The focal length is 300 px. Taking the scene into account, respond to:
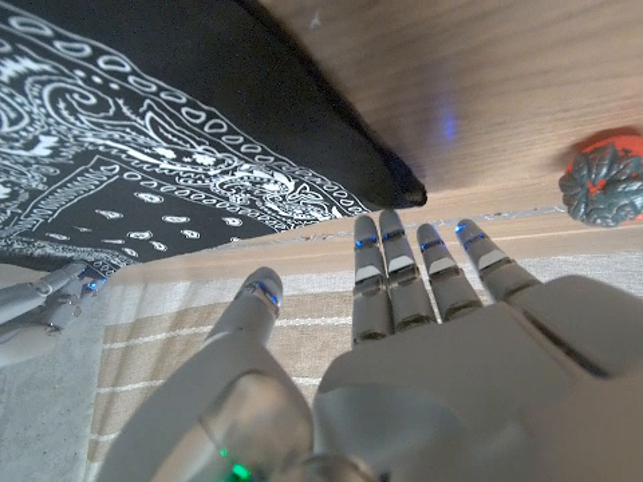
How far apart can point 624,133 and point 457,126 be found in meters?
0.09

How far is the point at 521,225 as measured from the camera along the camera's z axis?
0.28 m

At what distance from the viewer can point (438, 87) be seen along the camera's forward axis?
0.370ft

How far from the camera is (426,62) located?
4.03 inches

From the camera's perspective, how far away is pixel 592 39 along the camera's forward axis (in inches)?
3.44

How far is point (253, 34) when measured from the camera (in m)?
0.10

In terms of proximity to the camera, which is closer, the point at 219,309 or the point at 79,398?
the point at 219,309

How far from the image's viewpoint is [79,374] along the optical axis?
90.3 cm

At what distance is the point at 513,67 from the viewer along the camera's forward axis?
0.331ft

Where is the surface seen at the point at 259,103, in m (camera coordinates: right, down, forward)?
(-0.023, -0.049, 0.122)

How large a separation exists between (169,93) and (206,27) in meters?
0.03

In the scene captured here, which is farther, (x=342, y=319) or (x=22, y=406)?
(x=22, y=406)

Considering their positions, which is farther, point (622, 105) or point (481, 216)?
point (481, 216)

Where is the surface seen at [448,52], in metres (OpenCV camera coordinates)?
(0.043, -0.059, 0.098)

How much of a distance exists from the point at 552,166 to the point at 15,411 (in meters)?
1.14

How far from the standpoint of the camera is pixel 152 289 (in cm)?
87.7

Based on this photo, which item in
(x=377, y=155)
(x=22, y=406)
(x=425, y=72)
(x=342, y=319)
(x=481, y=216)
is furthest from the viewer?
(x=22, y=406)

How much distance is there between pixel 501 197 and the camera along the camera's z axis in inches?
8.44

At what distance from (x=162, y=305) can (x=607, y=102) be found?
934mm

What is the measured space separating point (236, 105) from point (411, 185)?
110 mm

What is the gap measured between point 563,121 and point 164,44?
0.16 metres

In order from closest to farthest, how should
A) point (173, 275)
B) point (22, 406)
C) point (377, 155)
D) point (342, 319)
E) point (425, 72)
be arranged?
1. point (425, 72)
2. point (377, 155)
3. point (342, 319)
4. point (173, 275)
5. point (22, 406)

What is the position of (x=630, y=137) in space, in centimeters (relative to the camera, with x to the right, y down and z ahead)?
(14.7, -4.6, 12.6)
